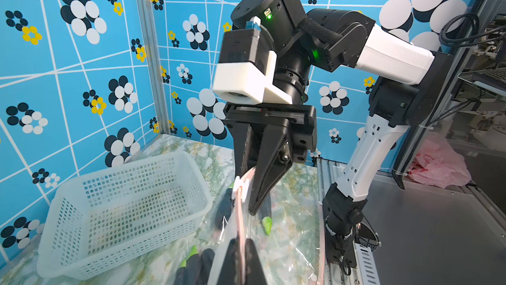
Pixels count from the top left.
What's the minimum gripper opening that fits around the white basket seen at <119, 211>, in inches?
about 10.1 inches
